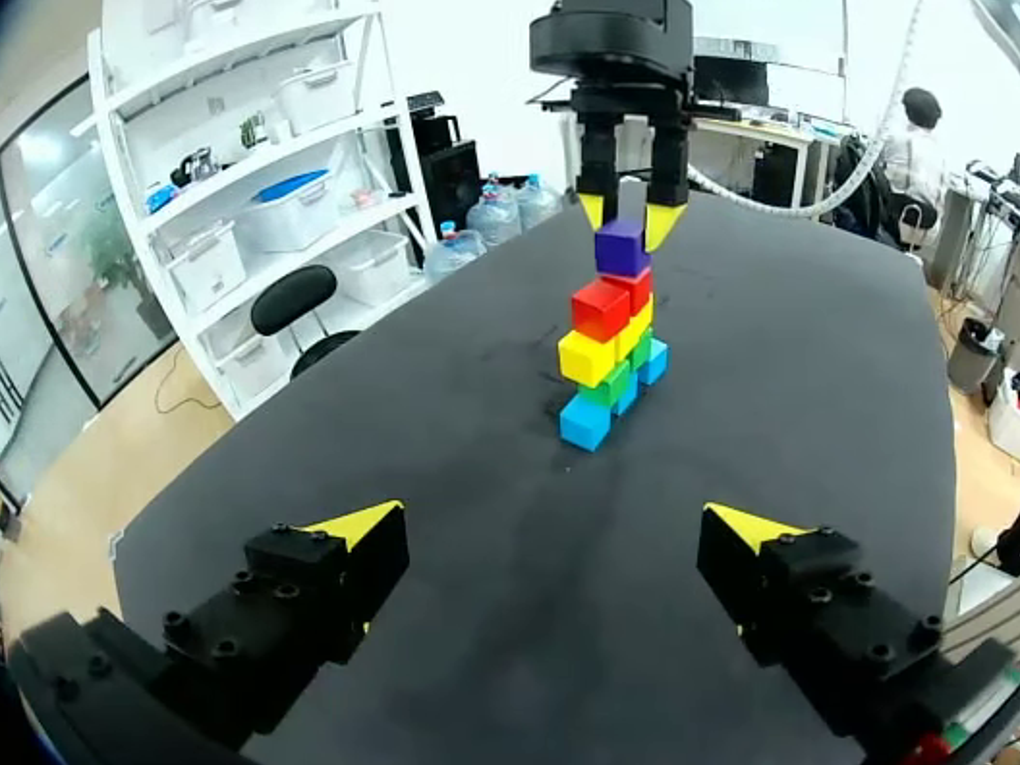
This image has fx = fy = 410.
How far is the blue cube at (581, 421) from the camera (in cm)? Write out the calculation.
Physical size ≈ 4.0 cm
Edge pixels: (561, 412), (606, 433)
Size in the image = √((606 − 561)² + (433 − 412)²) = 50 px
Distance from the camera = focal length × physical size ÷ size in the image = 410 × 4.0 ÷ 50 = 32.8 cm
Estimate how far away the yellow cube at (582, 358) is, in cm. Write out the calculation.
Physical size ≈ 4.1 cm
Edge pixels: (558, 353), (613, 366)
Size in the image = √((613 − 558)² + (366 − 353)²) = 57 px
Distance from the camera = focal length × physical size ÷ size in the image = 410 × 4.1 ÷ 57 = 29.5 cm
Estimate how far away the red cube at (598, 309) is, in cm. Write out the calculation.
Physical size ≈ 4.4 cm
Edge pixels: (572, 296), (626, 323)
Size in the image = √((626 − 572)² + (323 − 296)²) = 60 px
Distance from the camera = focal length × physical size ÷ size in the image = 410 × 4.4 ÷ 60 = 30.1 cm
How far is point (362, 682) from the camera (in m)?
0.18
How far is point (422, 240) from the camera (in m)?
1.80
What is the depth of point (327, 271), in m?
1.12
